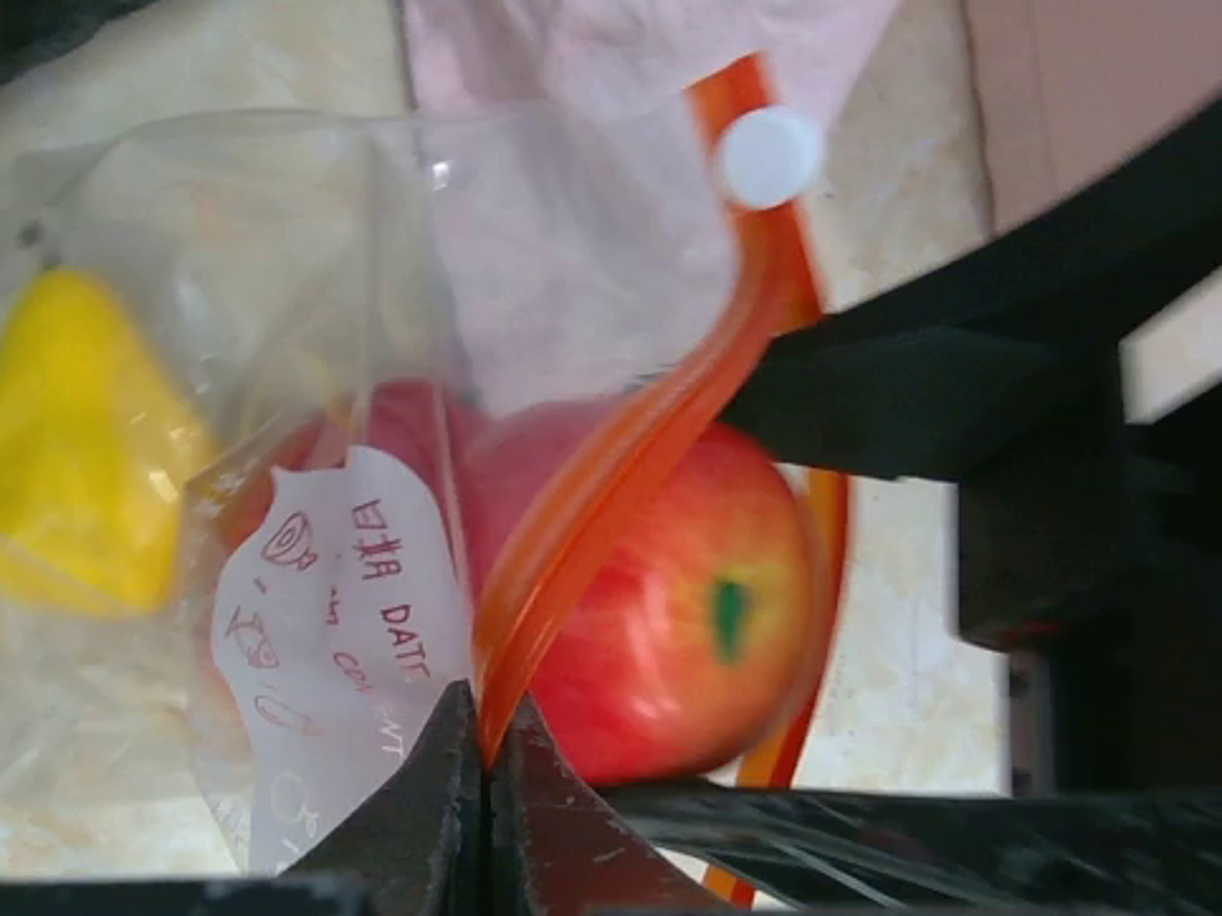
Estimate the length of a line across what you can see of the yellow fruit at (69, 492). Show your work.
Real span ≈ 9.1 cm
Opposite edges: (36, 606), (124, 310)
Apparent span = sqrt((124 - 36)^2 + (606 - 310)^2) = 309 px
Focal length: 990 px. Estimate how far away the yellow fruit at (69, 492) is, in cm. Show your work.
Depth = focal length * real span / apparent span = 990 * 9.1 / 309 = 29.2 cm
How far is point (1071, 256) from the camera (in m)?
0.161
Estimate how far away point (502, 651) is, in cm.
14.3
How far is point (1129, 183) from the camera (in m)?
0.157
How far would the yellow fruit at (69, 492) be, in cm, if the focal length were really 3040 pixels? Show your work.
Depth = focal length * real span / apparent span = 3040 * 9.1 / 309 = 89.5 cm
